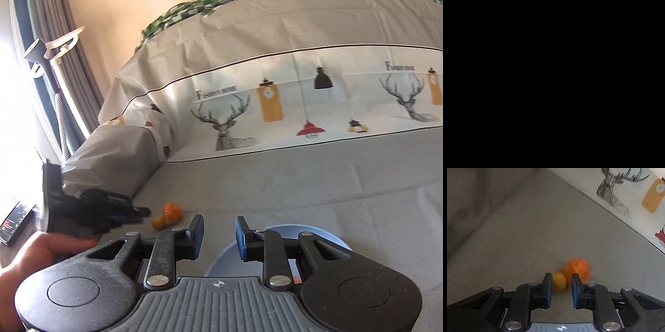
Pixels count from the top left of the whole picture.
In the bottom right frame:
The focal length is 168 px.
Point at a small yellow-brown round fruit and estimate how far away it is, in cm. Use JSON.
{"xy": [558, 281], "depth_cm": 19.1}
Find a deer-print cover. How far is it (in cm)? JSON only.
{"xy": [646, 192], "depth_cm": 46.4}
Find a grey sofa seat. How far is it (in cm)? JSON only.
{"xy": [527, 230], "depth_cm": 23.2}
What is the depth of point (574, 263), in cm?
20.9
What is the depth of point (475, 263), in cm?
15.4
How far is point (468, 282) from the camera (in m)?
0.139
